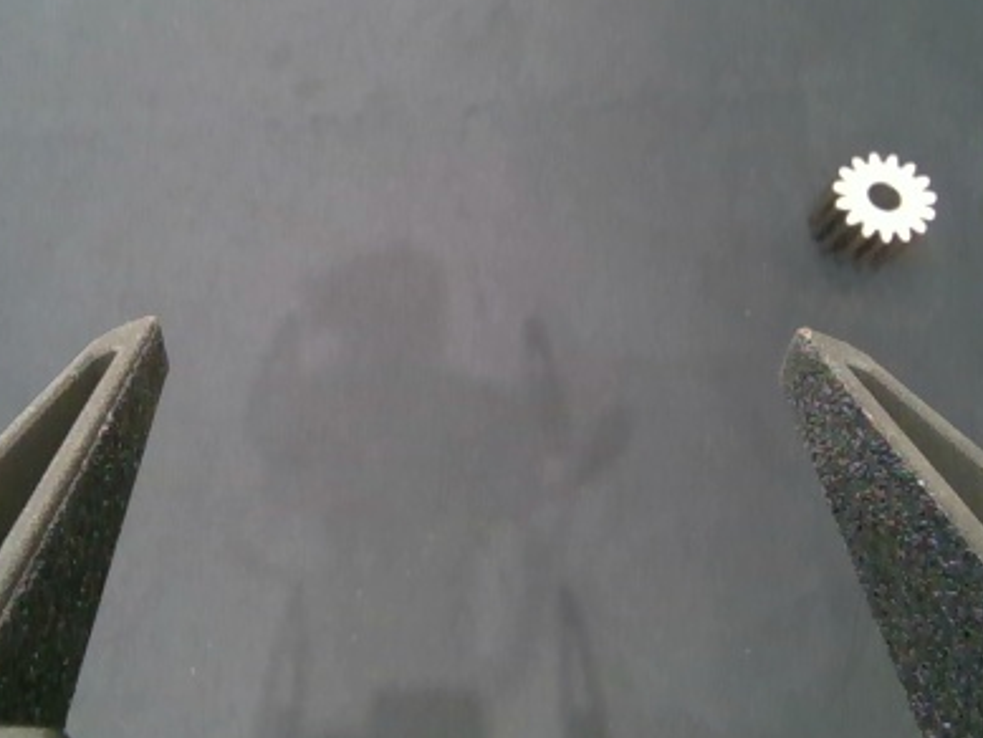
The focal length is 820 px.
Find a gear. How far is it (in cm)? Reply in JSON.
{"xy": [875, 213], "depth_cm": 34.5}
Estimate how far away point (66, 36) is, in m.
0.410
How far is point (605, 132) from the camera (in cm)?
39.0
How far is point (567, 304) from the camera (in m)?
0.362
